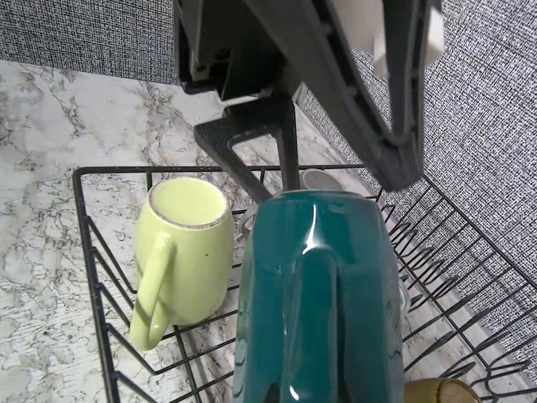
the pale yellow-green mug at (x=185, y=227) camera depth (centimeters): 19.4
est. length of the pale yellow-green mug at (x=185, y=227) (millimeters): 112
